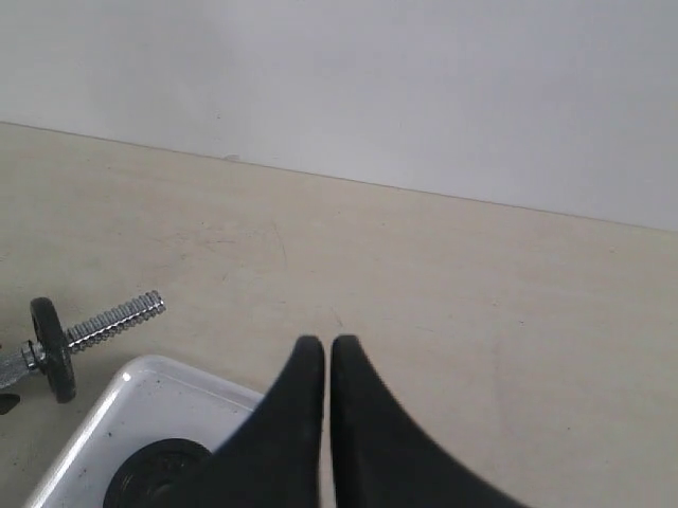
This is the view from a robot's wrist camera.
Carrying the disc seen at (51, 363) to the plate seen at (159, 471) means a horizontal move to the right in the frame.
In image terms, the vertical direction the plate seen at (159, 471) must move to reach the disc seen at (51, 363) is up.
